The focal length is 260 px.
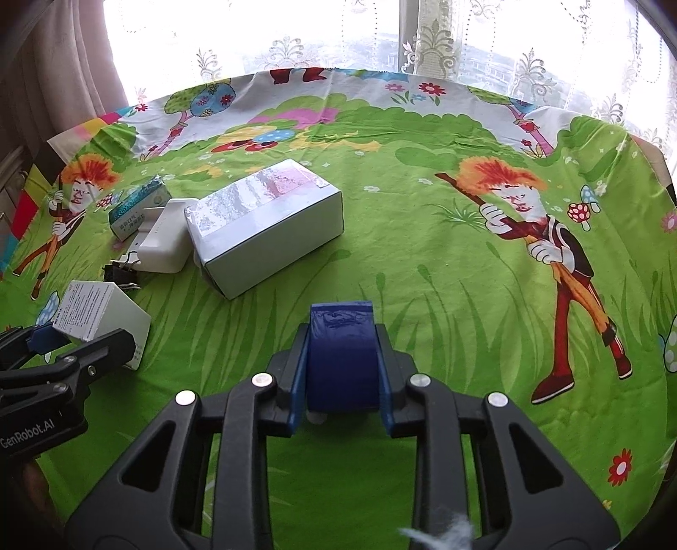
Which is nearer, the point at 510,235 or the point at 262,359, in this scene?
the point at 262,359

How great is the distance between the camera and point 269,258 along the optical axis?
0.14 m

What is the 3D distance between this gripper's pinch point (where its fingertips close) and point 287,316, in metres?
0.03

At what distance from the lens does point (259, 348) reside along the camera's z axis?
0.414ft

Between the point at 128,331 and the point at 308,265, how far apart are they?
4.69 inches

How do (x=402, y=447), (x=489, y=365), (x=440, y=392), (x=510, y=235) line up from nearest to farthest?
1. (x=440, y=392)
2. (x=402, y=447)
3. (x=489, y=365)
4. (x=510, y=235)

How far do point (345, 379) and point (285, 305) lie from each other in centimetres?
6.3

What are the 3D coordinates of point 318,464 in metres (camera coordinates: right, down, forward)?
(-0.011, 0.089, 0.089)

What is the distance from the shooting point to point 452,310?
13.7 centimetres

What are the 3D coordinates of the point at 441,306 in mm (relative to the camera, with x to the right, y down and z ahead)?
(57, 25, 139)

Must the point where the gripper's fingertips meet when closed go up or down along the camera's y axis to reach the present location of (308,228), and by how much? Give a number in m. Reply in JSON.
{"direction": "up", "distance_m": 0.057}

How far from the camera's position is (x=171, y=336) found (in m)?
0.13

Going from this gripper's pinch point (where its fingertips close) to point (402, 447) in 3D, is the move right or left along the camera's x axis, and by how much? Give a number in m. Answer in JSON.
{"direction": "right", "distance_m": 0.026}

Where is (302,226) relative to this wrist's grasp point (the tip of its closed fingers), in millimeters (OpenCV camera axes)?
(-24, -57, 16)

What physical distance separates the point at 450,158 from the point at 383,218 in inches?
5.30

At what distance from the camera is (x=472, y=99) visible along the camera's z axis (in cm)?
32.3

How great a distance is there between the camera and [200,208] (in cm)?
14.8

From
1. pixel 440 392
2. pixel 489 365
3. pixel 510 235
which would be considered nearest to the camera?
pixel 440 392

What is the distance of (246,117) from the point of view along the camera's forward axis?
360 millimetres

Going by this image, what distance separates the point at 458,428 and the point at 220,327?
0.13 metres

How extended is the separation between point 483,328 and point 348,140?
0.24 m

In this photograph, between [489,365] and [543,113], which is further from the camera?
[543,113]

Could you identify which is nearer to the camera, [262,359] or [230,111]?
[262,359]

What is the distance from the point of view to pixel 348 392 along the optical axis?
0.297 ft

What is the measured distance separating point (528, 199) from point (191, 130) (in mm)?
499

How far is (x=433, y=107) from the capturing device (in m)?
0.32

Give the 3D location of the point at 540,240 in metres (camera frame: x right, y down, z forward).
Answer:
(0.165, -0.018, 0.170)
